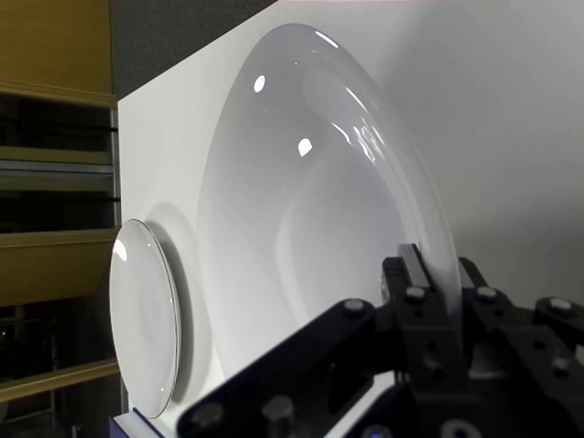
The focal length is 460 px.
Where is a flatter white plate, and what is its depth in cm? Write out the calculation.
Position in the image: (144, 308)
Opposite edges: (134, 219), (156, 416)
Span in the image = √((156 − 134)² + (416 − 219)²) = 198 px
Real span ≈ 23.1 cm
Depth = focal length × real span ÷ span in the image = 460 × 23.1 ÷ 198 = 53.7 cm
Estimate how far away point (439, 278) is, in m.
0.142
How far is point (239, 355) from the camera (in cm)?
27.7
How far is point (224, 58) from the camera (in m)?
0.428
